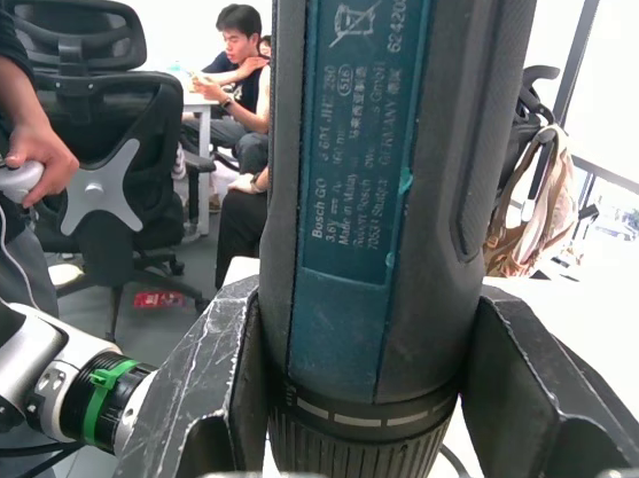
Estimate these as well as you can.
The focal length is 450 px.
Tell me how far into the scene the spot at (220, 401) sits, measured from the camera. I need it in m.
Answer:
approx. 0.058 meters
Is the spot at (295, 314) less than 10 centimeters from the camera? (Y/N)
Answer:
Y
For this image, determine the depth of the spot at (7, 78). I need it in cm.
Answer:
approx. 58.3 centimeters
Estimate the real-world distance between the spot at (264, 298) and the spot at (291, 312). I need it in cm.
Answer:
approx. 0.6 centimeters
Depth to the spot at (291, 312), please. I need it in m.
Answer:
approx. 0.069 meters
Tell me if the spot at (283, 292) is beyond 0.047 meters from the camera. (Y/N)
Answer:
Y
